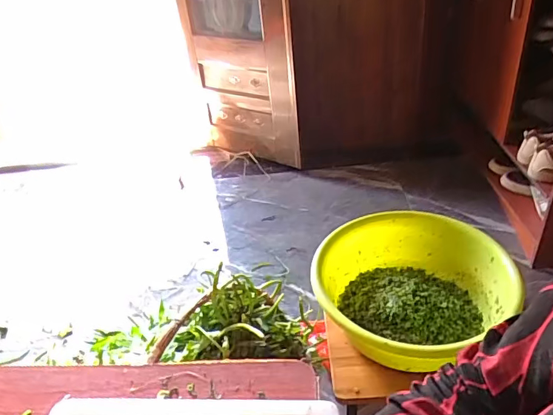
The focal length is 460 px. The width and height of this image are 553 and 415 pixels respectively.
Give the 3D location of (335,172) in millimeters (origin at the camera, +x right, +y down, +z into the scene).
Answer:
(287, -174, 2274)

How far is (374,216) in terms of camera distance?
3.370 ft

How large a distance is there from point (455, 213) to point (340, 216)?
1.452 feet

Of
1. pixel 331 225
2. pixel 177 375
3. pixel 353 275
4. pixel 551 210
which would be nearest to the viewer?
pixel 177 375

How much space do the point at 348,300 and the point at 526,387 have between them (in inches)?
25.26

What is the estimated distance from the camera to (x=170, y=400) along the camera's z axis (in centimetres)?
53.8

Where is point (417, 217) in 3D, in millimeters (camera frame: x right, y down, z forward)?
(317, 23, 1045)

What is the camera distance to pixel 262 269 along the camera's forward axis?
4.865 feet

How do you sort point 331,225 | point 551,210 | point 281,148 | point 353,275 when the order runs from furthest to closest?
point 281,148 → point 331,225 → point 551,210 → point 353,275

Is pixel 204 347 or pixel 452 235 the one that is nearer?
pixel 204 347

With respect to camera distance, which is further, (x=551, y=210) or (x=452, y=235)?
(x=551, y=210)

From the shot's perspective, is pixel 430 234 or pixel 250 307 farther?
pixel 430 234

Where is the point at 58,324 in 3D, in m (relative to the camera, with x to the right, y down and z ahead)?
(-0.603, 0.324, 1.284)

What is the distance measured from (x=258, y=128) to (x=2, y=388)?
187.3 cm

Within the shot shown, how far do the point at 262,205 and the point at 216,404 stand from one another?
1.381 meters

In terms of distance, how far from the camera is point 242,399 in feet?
1.752

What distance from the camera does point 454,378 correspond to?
0.359 metres

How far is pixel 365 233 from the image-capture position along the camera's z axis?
39.99 inches

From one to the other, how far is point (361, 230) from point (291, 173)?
4.042 ft

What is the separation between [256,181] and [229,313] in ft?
4.277

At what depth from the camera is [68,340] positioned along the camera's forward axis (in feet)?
4.092

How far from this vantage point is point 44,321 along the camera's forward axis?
4.268 feet

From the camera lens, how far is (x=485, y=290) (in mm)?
900
